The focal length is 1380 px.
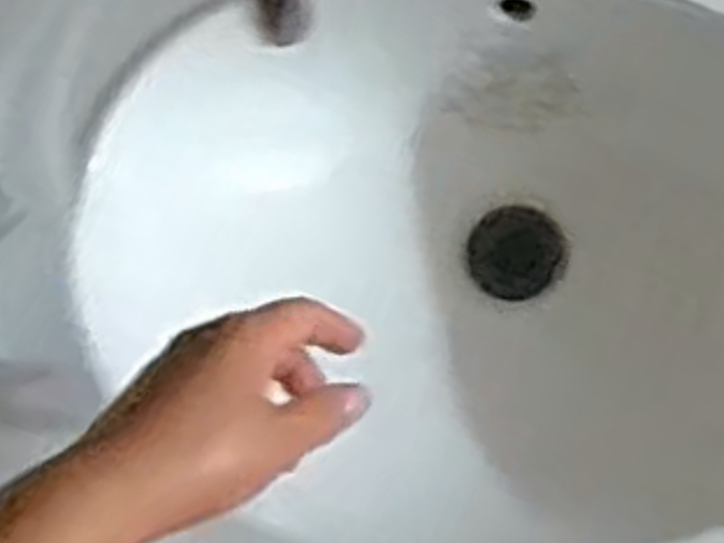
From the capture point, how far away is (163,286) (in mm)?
789

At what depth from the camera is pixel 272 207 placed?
82.0cm

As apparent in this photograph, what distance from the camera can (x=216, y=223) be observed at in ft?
2.63

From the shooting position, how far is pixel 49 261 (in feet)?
2.42

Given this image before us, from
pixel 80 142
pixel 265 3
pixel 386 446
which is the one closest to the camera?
pixel 265 3

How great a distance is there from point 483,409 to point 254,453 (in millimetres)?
350

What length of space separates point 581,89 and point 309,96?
158 mm

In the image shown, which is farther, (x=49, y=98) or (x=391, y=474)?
(x=391, y=474)

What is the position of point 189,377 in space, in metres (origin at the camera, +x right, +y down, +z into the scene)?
(-0.064, 0.040, 0.544)

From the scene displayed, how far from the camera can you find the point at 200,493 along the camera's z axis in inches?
20.73

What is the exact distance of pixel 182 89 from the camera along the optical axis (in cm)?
76.0

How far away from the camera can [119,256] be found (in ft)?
2.51

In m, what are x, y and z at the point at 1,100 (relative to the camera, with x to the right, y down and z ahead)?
(-0.182, -0.088, 0.751)

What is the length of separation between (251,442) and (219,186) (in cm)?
28.3

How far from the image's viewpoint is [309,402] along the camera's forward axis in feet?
1.84

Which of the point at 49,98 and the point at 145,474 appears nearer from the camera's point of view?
the point at 145,474

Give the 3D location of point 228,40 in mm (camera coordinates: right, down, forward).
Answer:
(-70, -125, 765)

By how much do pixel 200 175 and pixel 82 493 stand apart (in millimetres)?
307

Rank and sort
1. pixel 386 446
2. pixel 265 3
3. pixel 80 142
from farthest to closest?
pixel 386 446 > pixel 80 142 > pixel 265 3

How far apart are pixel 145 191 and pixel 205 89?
6.4cm

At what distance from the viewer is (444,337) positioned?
2.811 feet

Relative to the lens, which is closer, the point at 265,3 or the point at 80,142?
the point at 265,3

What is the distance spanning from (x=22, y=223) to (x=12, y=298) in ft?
0.12
